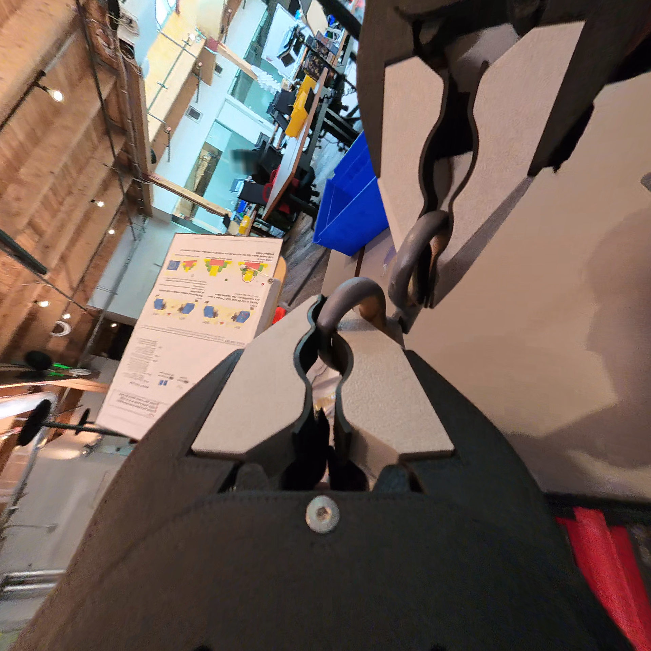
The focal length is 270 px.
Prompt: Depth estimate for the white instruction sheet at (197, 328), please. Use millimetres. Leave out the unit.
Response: 542

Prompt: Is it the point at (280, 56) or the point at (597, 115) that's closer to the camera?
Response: point at (597, 115)

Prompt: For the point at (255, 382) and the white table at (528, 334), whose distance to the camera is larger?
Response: white table at (528, 334)

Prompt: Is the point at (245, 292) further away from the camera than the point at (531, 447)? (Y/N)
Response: Y

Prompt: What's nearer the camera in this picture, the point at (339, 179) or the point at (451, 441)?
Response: point at (451, 441)

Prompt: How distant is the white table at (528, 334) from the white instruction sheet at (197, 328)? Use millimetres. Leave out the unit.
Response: 529

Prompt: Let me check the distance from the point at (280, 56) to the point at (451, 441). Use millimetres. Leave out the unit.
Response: 3460

